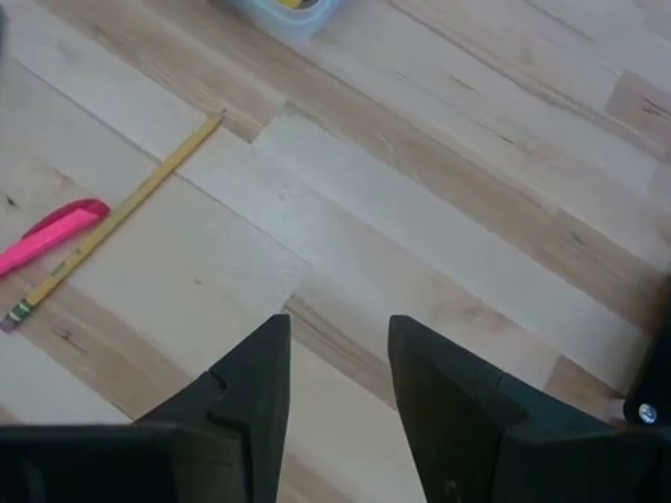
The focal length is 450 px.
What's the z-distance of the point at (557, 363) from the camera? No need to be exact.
Maybe 29 centimeters.
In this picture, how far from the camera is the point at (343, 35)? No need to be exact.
Somewhere near 34 centimeters.
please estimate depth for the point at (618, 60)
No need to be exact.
It's 36 centimeters away.
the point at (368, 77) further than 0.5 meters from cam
No
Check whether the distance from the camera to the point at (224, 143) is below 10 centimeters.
No
